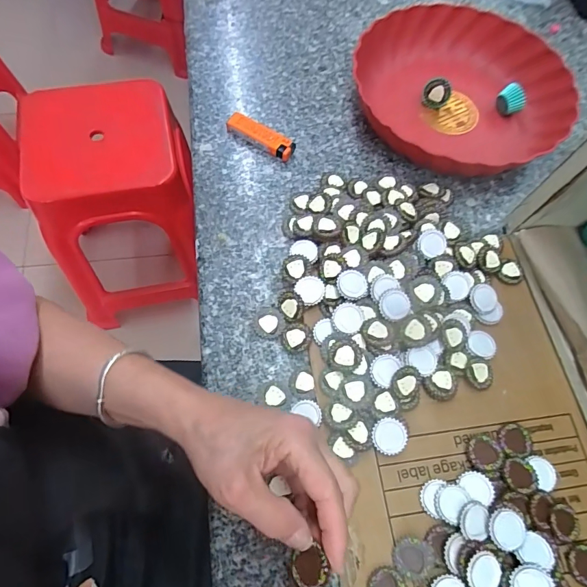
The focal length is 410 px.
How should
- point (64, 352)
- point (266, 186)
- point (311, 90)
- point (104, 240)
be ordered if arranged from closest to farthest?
point (64, 352), point (266, 186), point (311, 90), point (104, 240)

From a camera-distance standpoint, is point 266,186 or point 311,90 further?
point 311,90

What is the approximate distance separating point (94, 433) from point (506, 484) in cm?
35.1

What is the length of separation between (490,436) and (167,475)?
29.7cm

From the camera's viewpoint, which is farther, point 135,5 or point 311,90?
point 135,5

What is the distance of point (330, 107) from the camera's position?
0.494 m

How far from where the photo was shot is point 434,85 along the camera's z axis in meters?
0.481

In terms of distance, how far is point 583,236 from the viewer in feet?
1.364

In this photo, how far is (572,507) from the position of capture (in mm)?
319

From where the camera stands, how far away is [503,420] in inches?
13.53

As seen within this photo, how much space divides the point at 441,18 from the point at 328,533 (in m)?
0.570

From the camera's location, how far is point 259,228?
0.419 m

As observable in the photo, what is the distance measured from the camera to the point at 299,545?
0.230 meters

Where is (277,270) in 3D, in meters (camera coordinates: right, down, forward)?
(-0.016, -0.022, 0.398)

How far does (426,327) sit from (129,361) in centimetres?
23.9

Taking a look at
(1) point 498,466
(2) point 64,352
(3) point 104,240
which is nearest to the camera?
(2) point 64,352

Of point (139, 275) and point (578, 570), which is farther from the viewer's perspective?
point (139, 275)

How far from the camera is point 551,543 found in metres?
0.306

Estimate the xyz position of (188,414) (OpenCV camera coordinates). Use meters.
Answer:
(-0.067, 0.077, 0.253)

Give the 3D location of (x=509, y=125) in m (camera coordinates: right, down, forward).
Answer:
(0.259, -0.201, 0.505)

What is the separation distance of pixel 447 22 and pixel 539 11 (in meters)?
0.184

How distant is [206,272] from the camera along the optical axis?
1.290 ft

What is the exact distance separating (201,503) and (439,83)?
1.707ft
